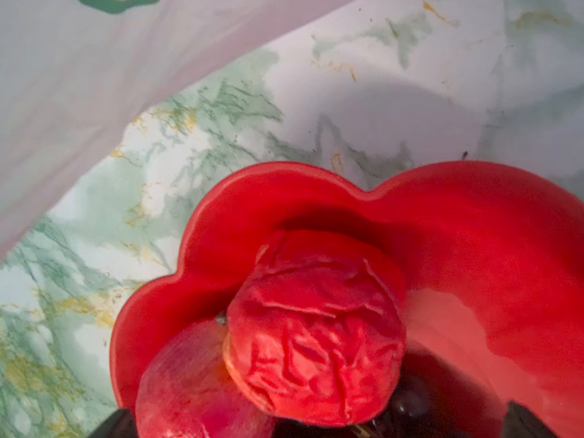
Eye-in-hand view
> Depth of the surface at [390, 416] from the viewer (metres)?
0.172
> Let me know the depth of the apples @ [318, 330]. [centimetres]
12.8
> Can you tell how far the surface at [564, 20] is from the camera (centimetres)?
13.8
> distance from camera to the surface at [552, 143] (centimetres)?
14.7
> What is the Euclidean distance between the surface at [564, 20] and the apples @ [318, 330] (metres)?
0.137
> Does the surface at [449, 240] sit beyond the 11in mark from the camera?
no
